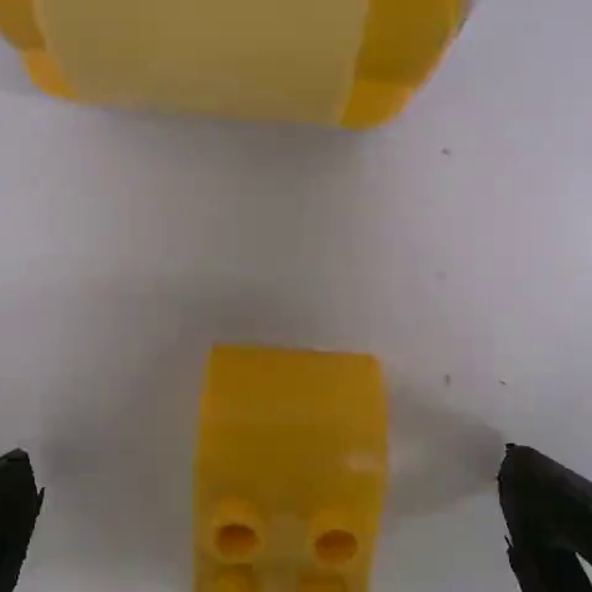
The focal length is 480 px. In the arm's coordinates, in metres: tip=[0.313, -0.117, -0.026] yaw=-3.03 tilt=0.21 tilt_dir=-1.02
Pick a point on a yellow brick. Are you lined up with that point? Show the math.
Yellow brick: at (293, 431)
Where the gripper would land: (270, 475)
Gap right in the image ~ 0.005 m
Gap up in the image ~ 0.019 m
Image right, in the arm's axes = (cos(yaw), sin(yaw)) = (cos(-3.03), sin(-3.03)) = (-0.994, -0.111)
Image up, in the arm's axes = (-sin(yaw), cos(yaw)) = (0.111, -0.994)
Move = gap right * image right + gap up * image up = 0.005 * (-0.994, -0.111) + 0.019 * (0.111, -0.994) = (-0.003, -0.019) m
Goal = tip + move = (0.313, -0.117) + (-0.003, -0.019) = (0.310, -0.136) m
Length of the move = sqrt((-0.003)**2 + (-0.019)**2) = 0.019 m
Lined up (within 0.02 m)? 0.019 < 0.02, so yes
